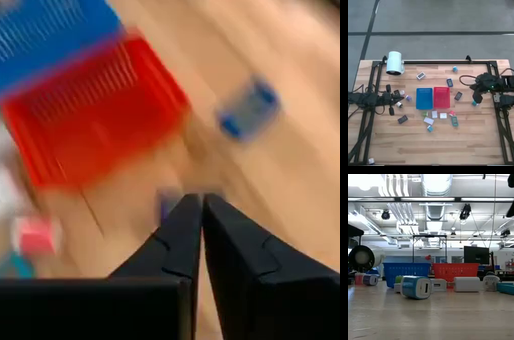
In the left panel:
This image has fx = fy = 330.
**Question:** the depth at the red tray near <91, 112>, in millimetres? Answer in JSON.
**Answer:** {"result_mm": 355}

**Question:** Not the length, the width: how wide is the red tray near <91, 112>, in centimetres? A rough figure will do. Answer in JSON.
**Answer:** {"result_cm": 15}

